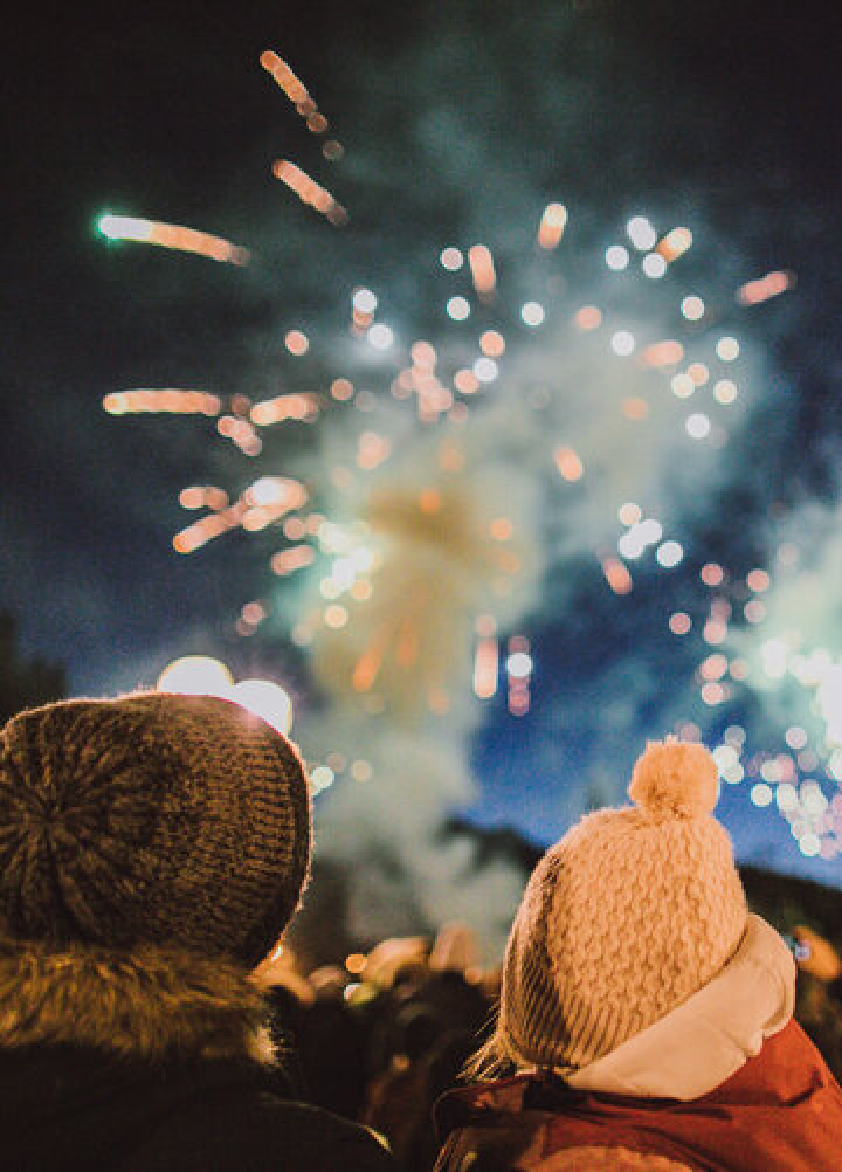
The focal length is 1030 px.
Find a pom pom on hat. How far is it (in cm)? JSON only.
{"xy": [674, 780], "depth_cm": 92.4}
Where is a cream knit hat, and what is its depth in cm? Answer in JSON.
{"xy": [623, 918], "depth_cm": 84.1}
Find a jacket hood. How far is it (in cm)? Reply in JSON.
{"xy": [705, 1028], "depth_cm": 78.2}
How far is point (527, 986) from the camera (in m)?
0.88
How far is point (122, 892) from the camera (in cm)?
69.0
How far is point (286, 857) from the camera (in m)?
0.77
